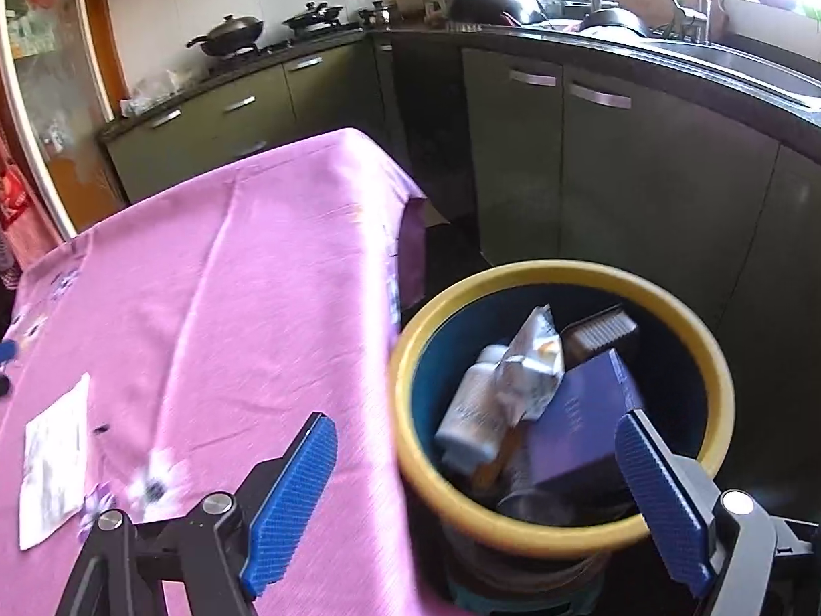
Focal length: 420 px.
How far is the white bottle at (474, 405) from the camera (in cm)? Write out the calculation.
Actual size: about 4.3 cm
Endpoints: (453, 396), (506, 421)
Apparent size = sqrt((506 - 453)^2 + (421 - 396)^2) = 59 px
Depth = focal length * actual size / apparent size = 420 * 4.3 / 59 = 30.6 cm
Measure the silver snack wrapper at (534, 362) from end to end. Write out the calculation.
Actual size: about 7.2 cm
Endpoints: (505, 416), (554, 328)
Apparent size = sqrt((554 - 505)^2 + (416 - 328)^2) = 101 px
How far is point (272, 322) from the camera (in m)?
0.249
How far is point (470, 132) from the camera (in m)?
1.036
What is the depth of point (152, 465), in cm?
17.2
